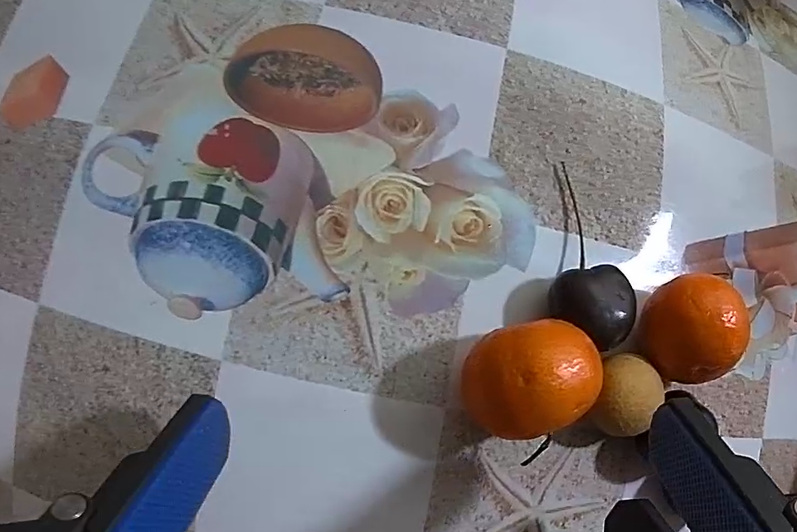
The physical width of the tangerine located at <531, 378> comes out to 1.5 inches.
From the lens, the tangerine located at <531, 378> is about 4.6 inches away.
